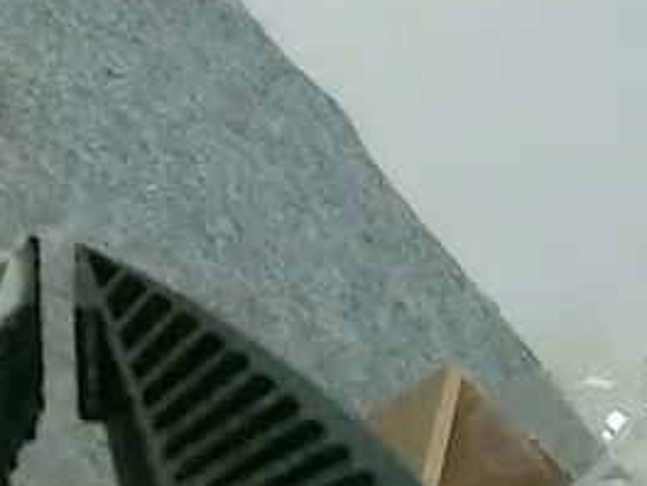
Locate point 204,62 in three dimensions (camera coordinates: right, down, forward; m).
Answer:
(-0.043, -0.066, 0.401)

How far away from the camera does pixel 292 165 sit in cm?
41.3

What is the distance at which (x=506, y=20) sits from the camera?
0.473 m

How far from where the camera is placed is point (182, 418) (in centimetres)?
10.3

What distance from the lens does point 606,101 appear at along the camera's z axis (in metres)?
0.466

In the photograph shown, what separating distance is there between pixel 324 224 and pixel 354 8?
0.135m

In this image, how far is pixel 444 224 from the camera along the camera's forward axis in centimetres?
51.5

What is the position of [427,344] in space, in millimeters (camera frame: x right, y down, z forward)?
(38, 37, 424)

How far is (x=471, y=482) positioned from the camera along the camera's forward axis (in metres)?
0.306

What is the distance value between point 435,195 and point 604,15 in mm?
109

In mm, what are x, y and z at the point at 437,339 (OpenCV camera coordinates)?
(42, 36, 432)

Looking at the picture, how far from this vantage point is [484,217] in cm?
50.6

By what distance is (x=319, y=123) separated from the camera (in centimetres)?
44.5

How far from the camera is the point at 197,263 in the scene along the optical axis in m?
0.341
